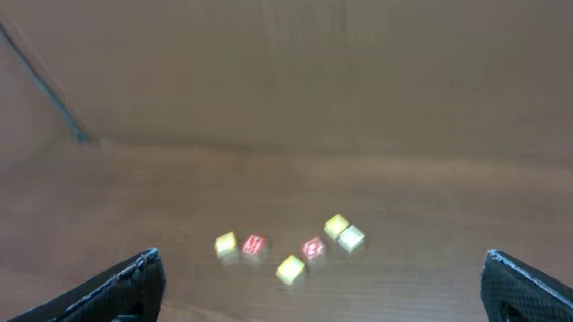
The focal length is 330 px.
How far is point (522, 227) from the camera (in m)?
0.511
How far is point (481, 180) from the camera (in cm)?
60.0
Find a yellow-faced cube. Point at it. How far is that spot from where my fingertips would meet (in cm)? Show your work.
Where the fingertips would meet: pixel (320, 268), depth ≈ 9.5 cm
Yellow-faced cube: pixel (291, 269), depth ≈ 48.5 cm
Forward = object depth - fingertip depth = 48.5 - 9.5 = 39.0 cm
Right of the fingertips ≈ -4.4 cm
Down from the fingertips ≈ 14.6 cm
Total distance = √(forward² + right² + down²) = √(39.0² + (-4.4)² + 14.6²) = 41.9 cm
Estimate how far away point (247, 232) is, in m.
0.595
